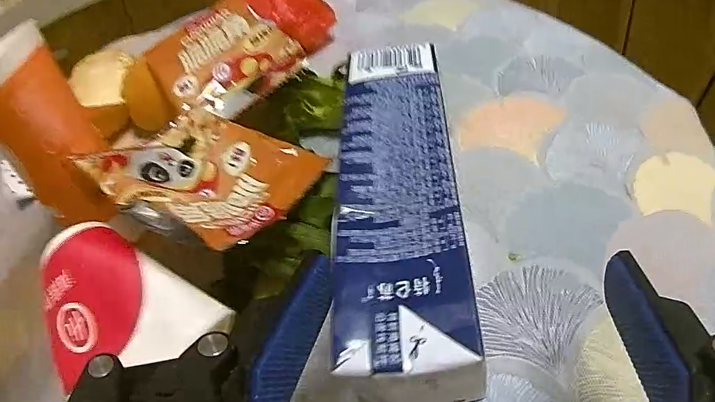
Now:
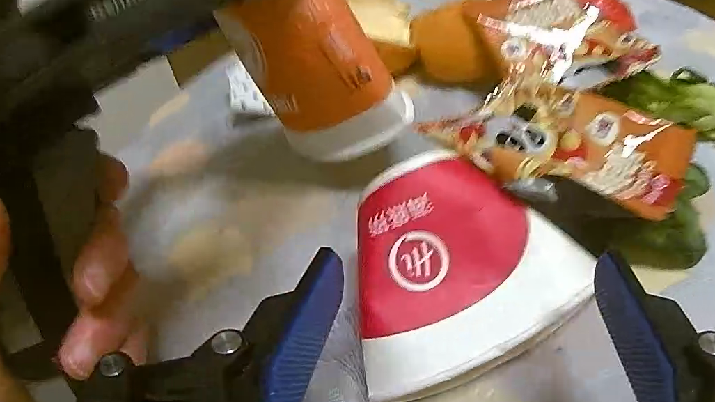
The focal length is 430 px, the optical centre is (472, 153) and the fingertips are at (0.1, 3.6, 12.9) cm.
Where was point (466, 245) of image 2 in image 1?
[103, 309]
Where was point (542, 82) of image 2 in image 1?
[205, 113]
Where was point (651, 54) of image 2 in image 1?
[292, 62]
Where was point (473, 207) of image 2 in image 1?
[103, 272]
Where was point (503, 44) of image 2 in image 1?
[175, 84]
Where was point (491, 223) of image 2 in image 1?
[118, 285]
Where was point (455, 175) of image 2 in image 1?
[89, 245]
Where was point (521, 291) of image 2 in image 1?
[146, 343]
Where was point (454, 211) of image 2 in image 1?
[92, 279]
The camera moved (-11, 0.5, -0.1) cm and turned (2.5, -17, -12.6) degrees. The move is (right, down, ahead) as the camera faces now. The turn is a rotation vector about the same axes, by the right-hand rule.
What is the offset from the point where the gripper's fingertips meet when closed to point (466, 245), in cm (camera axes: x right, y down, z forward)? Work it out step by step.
Same point in image 1: (103, 309)
Lens distortion: too large to triangulate
Estimated depth ≈ 14.3 cm
Right of the camera = (x - centre x) * depth / focal length = (466 - 472) * 14.3 / 430 = -0.2 cm
Down from the camera = (y - centre y) * depth / focal length = (245 - 153) * 14.3 / 430 = 3.1 cm
From the fingertips = (right, down, depth) - fingertips = (-0.2, 3.1, 14.3) - (0.1, 3.6, 12.9) = (-0.3, -0.5, 1.4) cm
Between the fingers? maybe
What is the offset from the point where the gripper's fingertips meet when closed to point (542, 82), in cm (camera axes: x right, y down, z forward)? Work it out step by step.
Same point in image 1: (205, 113)
Lens distortion: too large to triangulate
Estimated depth ≈ 23.0 cm
Right of the camera = (x - centre x) * depth / focal length = (542 - 472) * 23.0 / 430 = 3.7 cm
Down from the camera = (y - centre y) * depth / focal length = (82 - 153) * 23.0 / 430 = -3.8 cm
From the fingertips = (right, down, depth) - fingertips = (3.7, -3.8, 23.0) - (0.1, 3.6, 12.9) = (3.6, -7.4, 10.1) cm
Between the fingers? no
